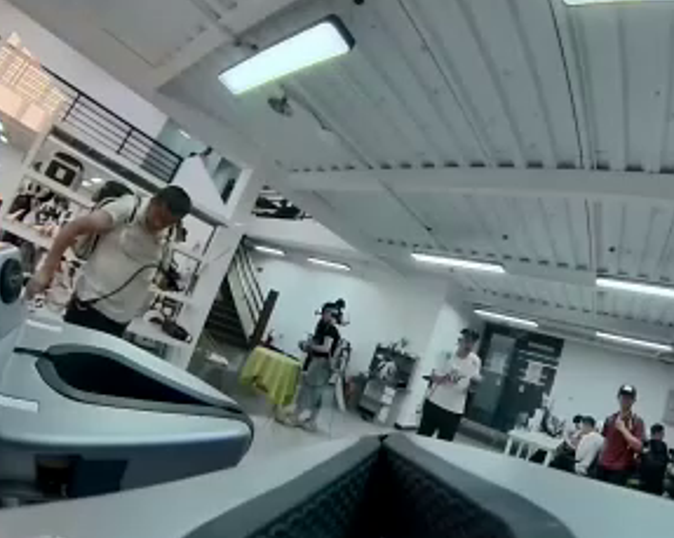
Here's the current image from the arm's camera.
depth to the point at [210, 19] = 2.13 metres.
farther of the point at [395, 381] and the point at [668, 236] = The point at [395, 381].
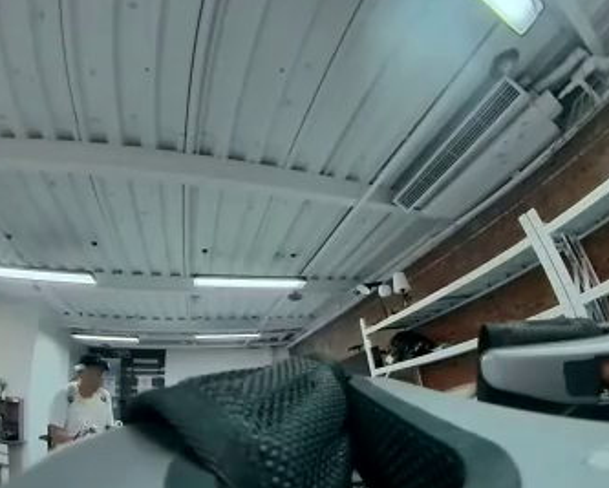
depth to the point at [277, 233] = 2.93 metres.
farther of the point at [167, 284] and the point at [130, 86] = The point at [167, 284].
